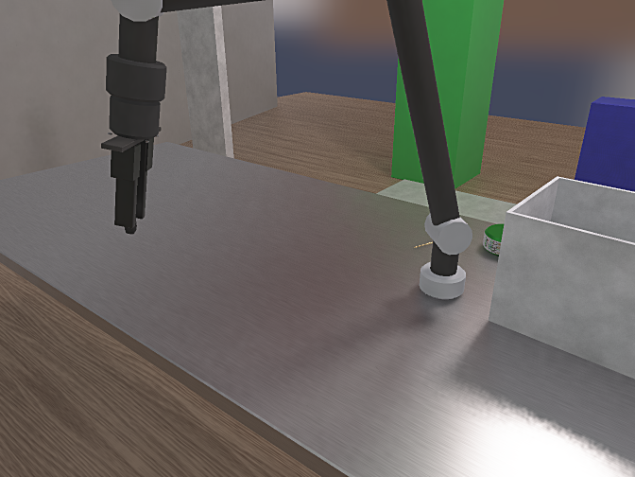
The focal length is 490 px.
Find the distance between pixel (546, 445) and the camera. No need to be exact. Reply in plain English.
Maybe 501 mm.
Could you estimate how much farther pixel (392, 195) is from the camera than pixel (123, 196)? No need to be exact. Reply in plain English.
Roughly 1702 mm.
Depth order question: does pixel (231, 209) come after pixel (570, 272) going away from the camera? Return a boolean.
true
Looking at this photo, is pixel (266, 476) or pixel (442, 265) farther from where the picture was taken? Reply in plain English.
I think pixel (266, 476).
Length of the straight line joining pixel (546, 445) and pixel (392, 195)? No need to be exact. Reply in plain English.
1884 mm
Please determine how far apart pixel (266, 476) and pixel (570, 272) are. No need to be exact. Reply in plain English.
They're about 918 mm apart.
